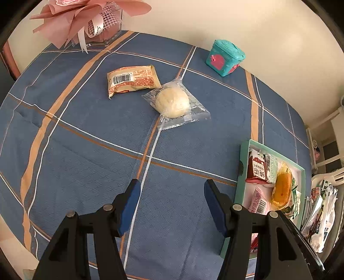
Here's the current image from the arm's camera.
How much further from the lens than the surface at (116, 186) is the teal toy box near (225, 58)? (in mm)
It's 74 millimeters farther away.
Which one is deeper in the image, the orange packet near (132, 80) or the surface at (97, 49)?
The surface at (97, 49) is the more distant one.
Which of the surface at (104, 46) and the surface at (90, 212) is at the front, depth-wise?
That would be the surface at (90, 212).
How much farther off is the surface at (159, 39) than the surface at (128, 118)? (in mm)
Approximately 97 millimeters.
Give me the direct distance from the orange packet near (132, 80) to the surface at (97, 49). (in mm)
Best guess: 226 millimeters.
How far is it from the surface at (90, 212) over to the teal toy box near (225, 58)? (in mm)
Roughly 415 millimeters.
